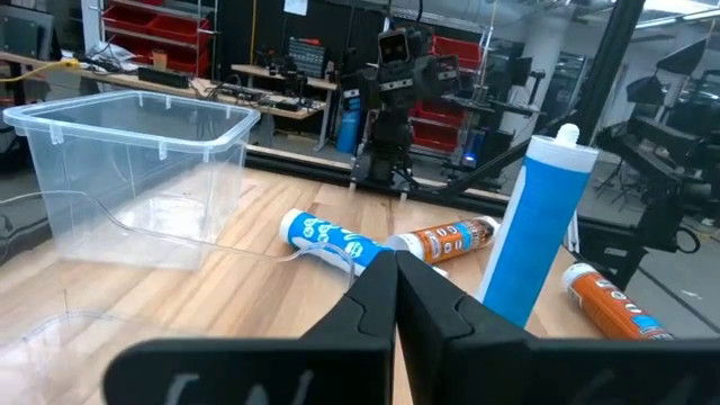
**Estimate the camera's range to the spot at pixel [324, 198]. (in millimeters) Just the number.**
685

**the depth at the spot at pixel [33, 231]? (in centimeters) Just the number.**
38.7

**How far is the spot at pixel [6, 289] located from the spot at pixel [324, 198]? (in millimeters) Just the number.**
447

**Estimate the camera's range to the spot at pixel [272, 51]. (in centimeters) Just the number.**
471.0

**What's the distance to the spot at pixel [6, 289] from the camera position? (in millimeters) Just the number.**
324

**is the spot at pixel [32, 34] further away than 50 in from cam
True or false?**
true

